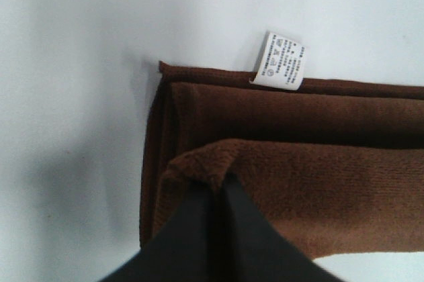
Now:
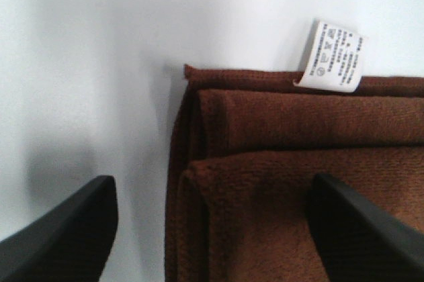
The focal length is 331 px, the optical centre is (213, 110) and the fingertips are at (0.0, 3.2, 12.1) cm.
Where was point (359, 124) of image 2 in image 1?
[301, 113]
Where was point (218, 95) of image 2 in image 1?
[187, 86]
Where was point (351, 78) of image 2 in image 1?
[294, 78]
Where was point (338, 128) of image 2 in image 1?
[284, 116]
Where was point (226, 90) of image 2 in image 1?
[193, 83]
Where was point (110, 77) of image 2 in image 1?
[97, 70]
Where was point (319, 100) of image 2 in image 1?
[268, 94]
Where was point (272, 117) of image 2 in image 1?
[230, 105]
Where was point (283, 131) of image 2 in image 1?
[240, 117]
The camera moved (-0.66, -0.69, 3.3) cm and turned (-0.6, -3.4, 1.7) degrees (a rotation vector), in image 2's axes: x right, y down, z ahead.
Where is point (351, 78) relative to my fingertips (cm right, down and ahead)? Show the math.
Match in image 1: (294, 78)
Lens distortion: small
With the camera's turn undone = (294, 78) rotated by (0.6, 3.4, -1.7) degrees = (314, 71)
Disparity in x = 314 - 351 = -37 px
Pixels from centre = 314 - 213 = 101 px
Depth = (focal length × move right - pixels from centre × move ahead) / disparity = (331 × (-0.66) - 101 × 3.3) / (-37) = (-218.46 - 333.3) / (-37) = -551.76 / (-37) = 14.9 cm
Right of the camera = (x - centre x) × depth / focal length = (351 - 213) × 14.9 / 331 = 6.2 cm
Down from the camera = (y - centre y) × depth / focal length = (78 - 110) × 14.9 / 331 = -1.4 cm
From the fingertips = (right, down, depth) - fingertips = (6.2, -1.4, 14.9) - (0.0, 3.2, 12.1) = (6.2, -4.6, 2.8) cm
If I closed now, would that point be between the fingertips? no
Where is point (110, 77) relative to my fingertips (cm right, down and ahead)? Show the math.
Match in image 1: (97, 70)
Lens distortion: small
With the camera's turn undone = (97, 70) rotated by (0.6, 3.4, -1.7) degrees = (117, 70)
Disparity in x = 117 - 110 = 7 px, too small to triangulate
Depth by eye ≈ 13.5 cm
Right of the camera = (x - centre x) × depth / focal length = (110 - 213) × 13.5 / 331 = -4.2 cm
Down from the camera = (y - centre y) × depth / focal length = (77 - 110) × 13.5 / 331 = -1.3 cm
From the fingertips = (right, down, depth) - fingertips = (-4.2, -1.3, 13.5) - (0.0, 3.2, 12.1) = (-4.2, -4.5, 1.4) cm
If I closed now, would that point be between the fingertips? no
